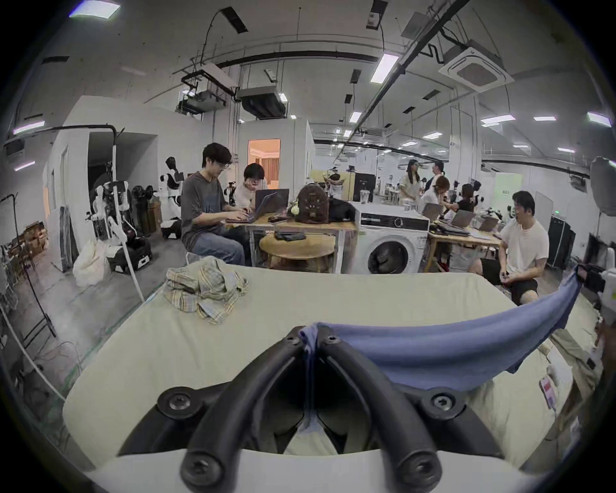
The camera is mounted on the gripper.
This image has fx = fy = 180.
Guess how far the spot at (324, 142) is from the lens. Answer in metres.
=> 6.81
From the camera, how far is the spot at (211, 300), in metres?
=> 0.61
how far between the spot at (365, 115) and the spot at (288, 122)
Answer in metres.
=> 2.84
